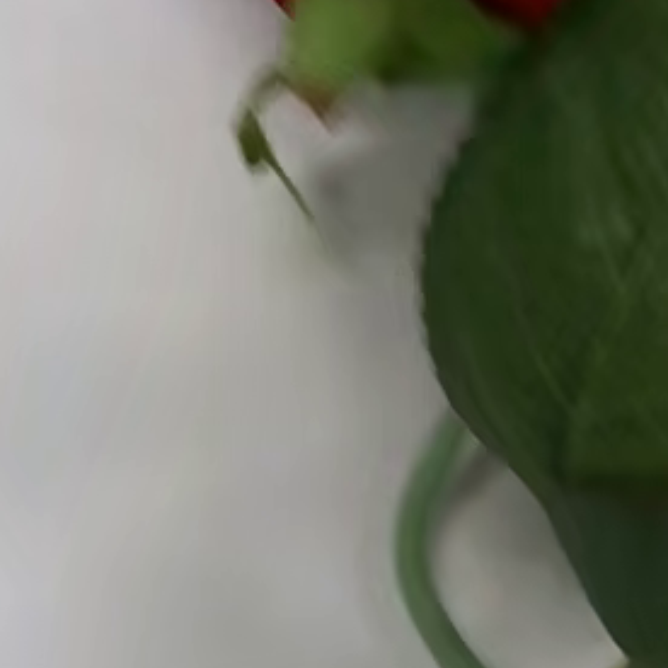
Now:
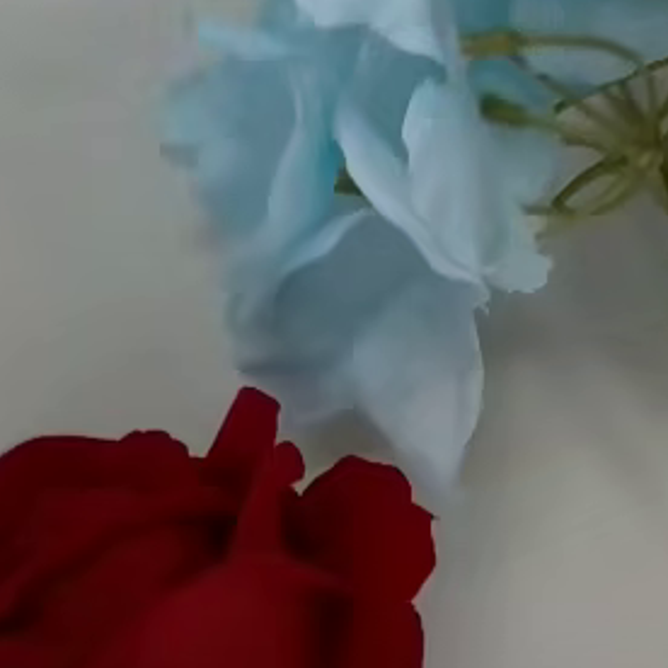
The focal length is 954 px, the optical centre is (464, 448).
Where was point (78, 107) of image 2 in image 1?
out of view
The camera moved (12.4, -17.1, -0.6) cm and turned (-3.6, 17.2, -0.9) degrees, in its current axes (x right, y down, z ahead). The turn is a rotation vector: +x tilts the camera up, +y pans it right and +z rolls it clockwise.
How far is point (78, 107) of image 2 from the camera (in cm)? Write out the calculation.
Same point in image 1: out of view, so can't triangulate
Estimated depth ≈ 17.8 cm
